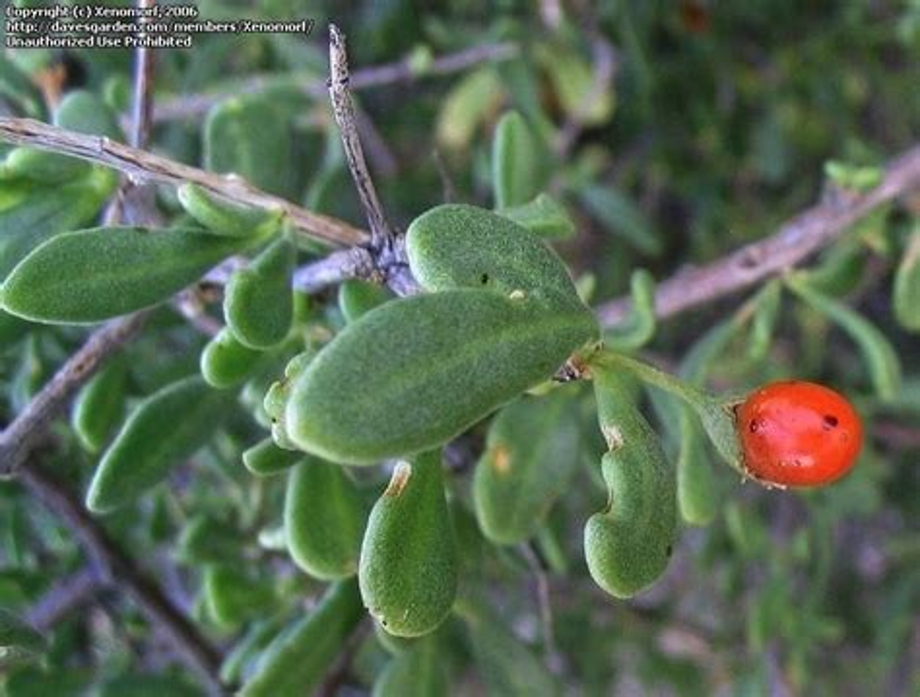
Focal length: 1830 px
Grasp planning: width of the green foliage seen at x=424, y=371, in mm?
roughly 10 mm

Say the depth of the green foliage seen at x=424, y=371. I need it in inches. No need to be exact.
About 5 in.

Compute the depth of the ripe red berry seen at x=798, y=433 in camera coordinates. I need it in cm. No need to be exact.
It's about 14 cm away.

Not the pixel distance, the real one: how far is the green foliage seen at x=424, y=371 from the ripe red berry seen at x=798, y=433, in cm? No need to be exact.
I get 3 cm.

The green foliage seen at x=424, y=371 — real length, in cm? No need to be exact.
2 cm, roughly.

